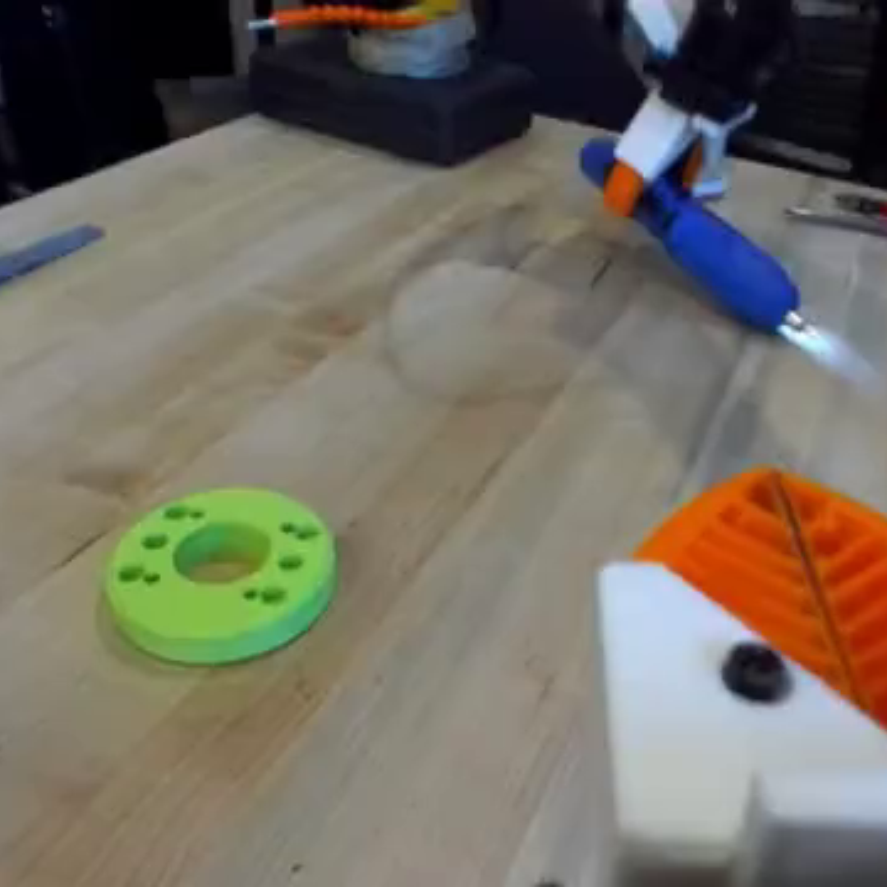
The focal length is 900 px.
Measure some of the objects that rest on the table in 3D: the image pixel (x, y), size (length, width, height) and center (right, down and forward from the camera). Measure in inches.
1. green plastic disc: [235, 575], [3.3, 3.1, 0.8], [-3.5, 2.2, 15.1] in

